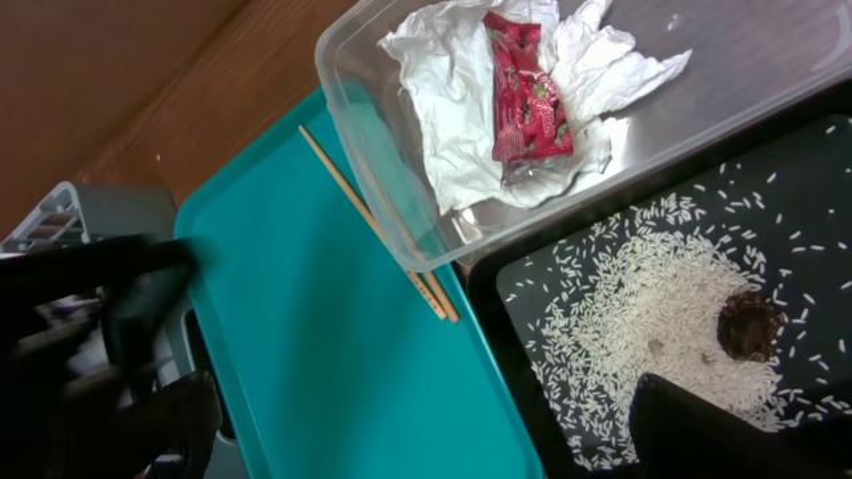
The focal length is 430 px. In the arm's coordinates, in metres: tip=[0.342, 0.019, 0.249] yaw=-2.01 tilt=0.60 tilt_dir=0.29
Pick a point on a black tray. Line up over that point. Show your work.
Black tray: pixel (806, 115)
Going straight down, the gripper lands at: (563, 287)
Gap right in the image ≈ 0.143 m
Gap up in the image ≈ 0.114 m
Image right, in the arm's axes = (cos(yaw), sin(yaw)) = (cos(-2.01), sin(-2.01)) = (-0.425, -0.905)
Image up, in the arm's axes = (-sin(yaw), cos(yaw)) = (0.905, -0.425)
Move = gap right · image right + gap up · image up = 0.143 · (-0.425, -0.905) + 0.114 · (0.905, -0.425) = (0.042, -0.178) m
Target = tip + move = (0.342, 0.019) + (0.042, -0.178) = (0.384, -0.159) m
Distance to move = √(0.042² + (-0.178)²) = 0.183 m
Already lined up (within 0.02 m)? 0.183 ≥ 0.02, so no
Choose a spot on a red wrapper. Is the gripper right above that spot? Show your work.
Red wrapper: pixel (530, 121)
Going straight down, the gripper lands at: (563, 287)
Gap right in the image ≈ -0.016 m
Gap up in the image ≈ 0.115 m
Image right, in the arm's axes = (cos(yaw), sin(yaw)) = (cos(-2.01), sin(-2.01)) = (-0.425, -0.905)
Image up, in the arm's axes = (-sin(yaw), cos(yaw)) = (0.905, -0.425)
Move = gap right · image right + gap up · image up = -0.016 · (-0.425, -0.905) + 0.115 · (0.905, -0.425) = (0.111, -0.034) m
Target = tip + move = (0.342, 0.019) + (0.111, -0.034) = (0.453, -0.015) m
Distance to move = √(0.111² + (-0.034)²) = 0.116 m
Lined up (within 0.02 m)? 0.116 ≥ 0.02, so no
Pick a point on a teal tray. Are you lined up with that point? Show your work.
Teal tray: pixel (365, 391)
Going straight down, the gripper lands at: (563, 287)
Gap right in the image ≈ -0.175 m
Gap up in the image ≈ -0.107 m
Image right, in the arm's axes = (cos(yaw), sin(yaw)) = (cos(-2.01), sin(-2.01)) = (-0.425, -0.905)
Image up, in the arm's axes = (-sin(yaw), cos(yaw)) = (0.905, -0.425)
Move = gap right · image right + gap up · image up = -0.175 · (-0.425, -0.905) + (-0.107) · (0.905, -0.425) = (-0.022, 0.204) m
Target = tip + move = (0.342, 0.019) + (-0.022, 0.204) = (0.320, 0.223) m
Distance to move = √((-0.022)² + 0.204²) = 0.205 m
Lined up (within 0.02 m)? 0.205 ≥ 0.02, so no
